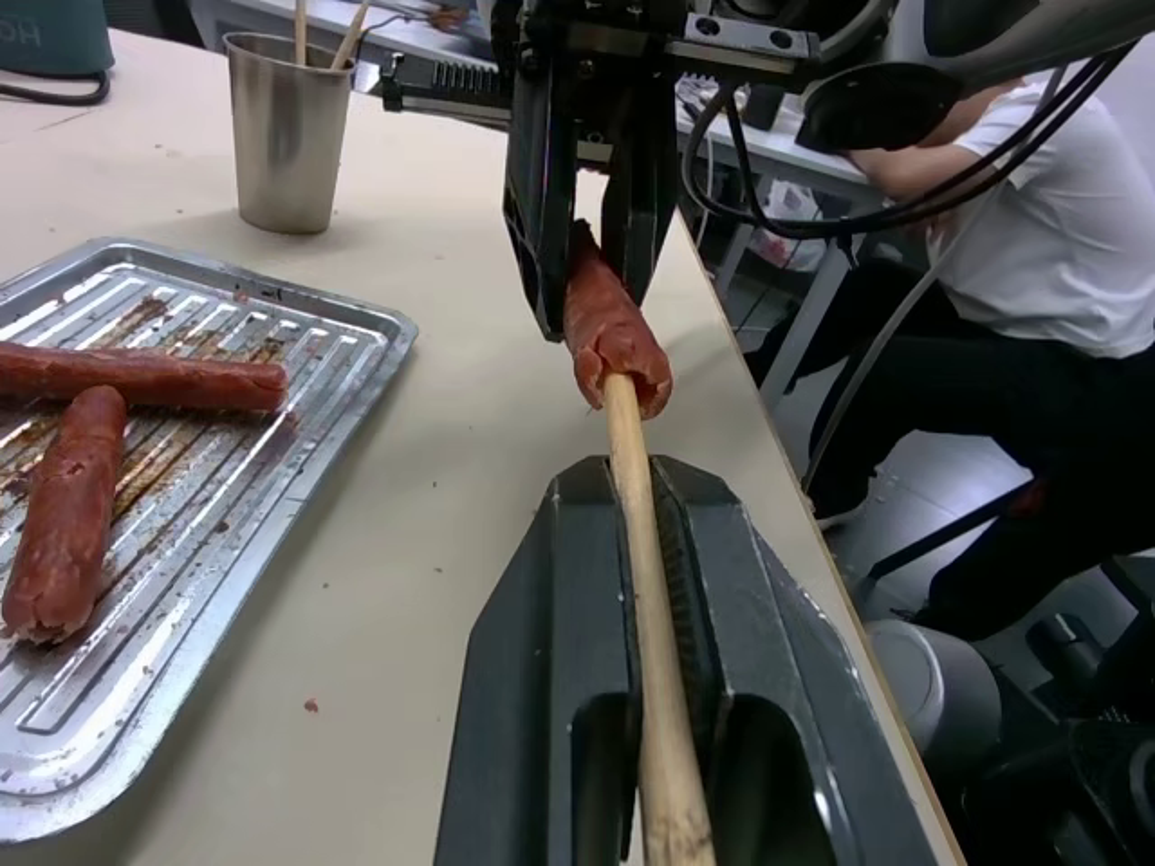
- Test: the cup width greater than 2 cm?
[A] Yes
[B] No
- A
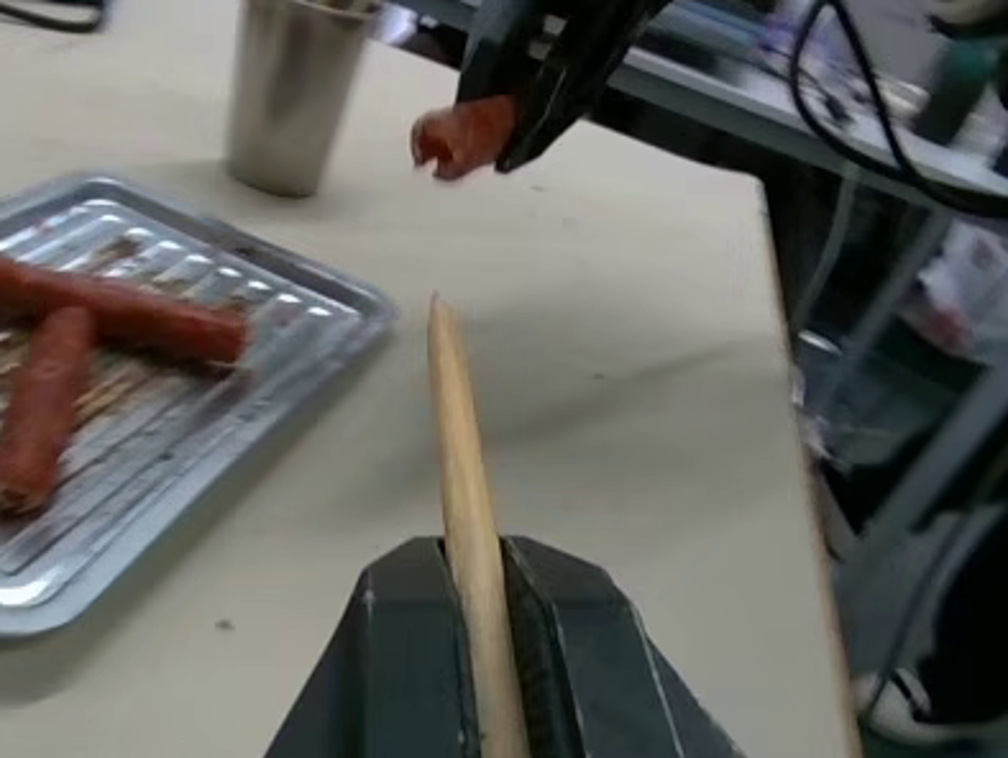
- Test: the held sausage width greater than 0.9 cm?
[A] Yes
[B] No
- A
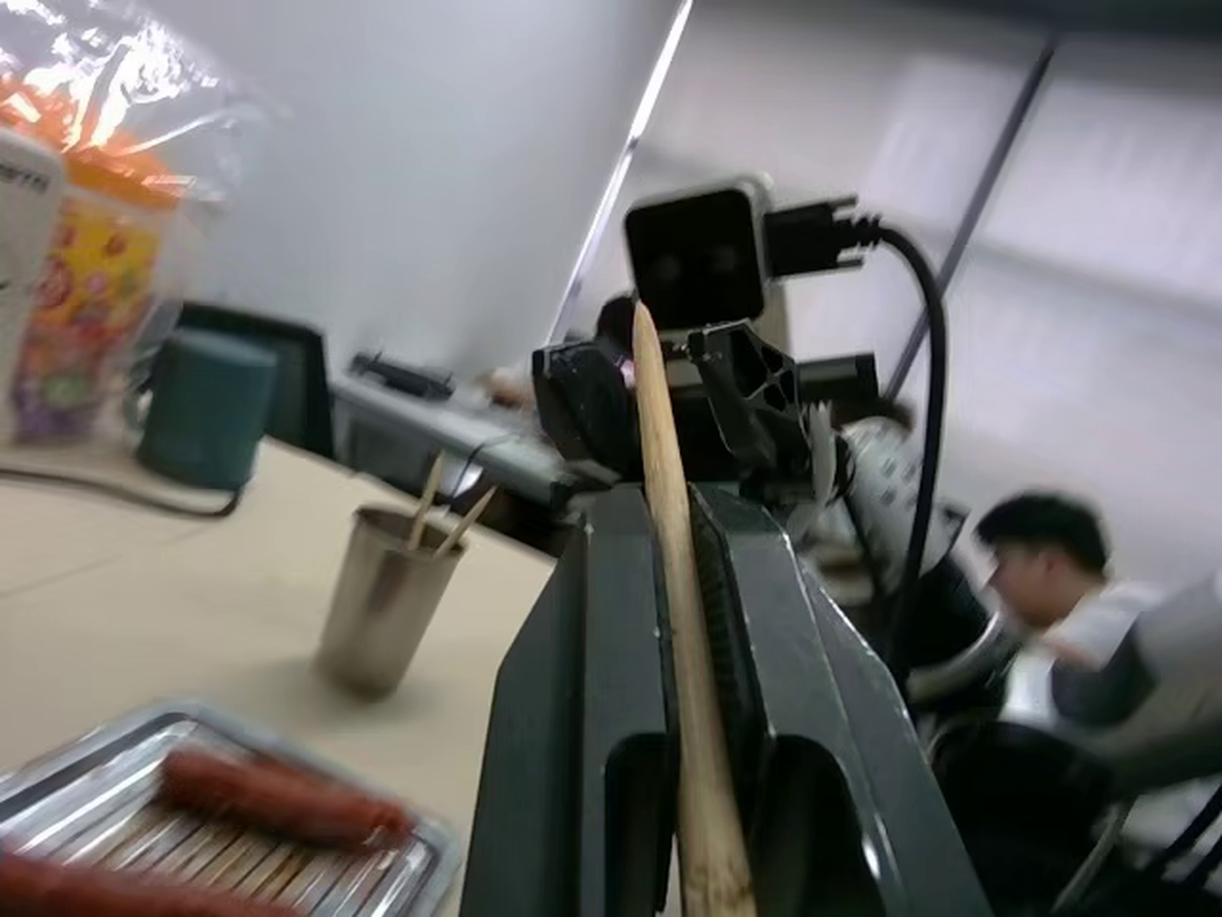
- Test: the steel cup width greater than 10 cm?
[A] Yes
[B] No
- B
